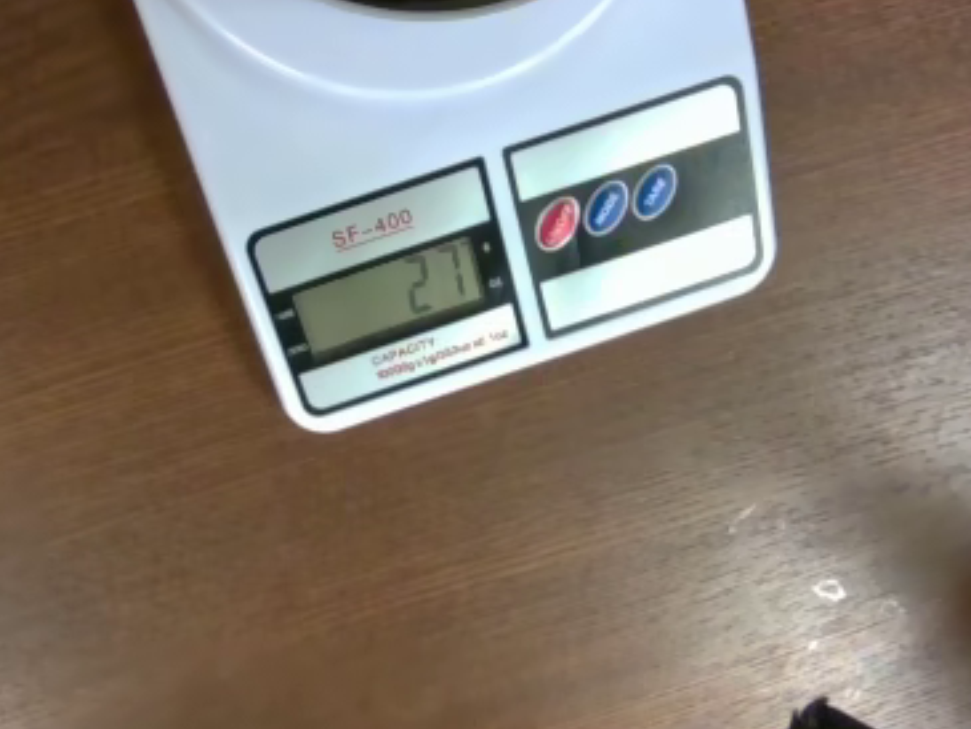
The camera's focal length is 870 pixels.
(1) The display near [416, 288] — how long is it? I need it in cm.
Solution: 5.1 cm
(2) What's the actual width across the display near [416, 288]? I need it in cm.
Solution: 1.8 cm
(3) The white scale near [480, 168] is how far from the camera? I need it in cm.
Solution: 23.4 cm
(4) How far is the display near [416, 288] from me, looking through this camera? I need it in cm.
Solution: 24.4 cm
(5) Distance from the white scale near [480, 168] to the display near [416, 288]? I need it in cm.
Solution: 3.7 cm
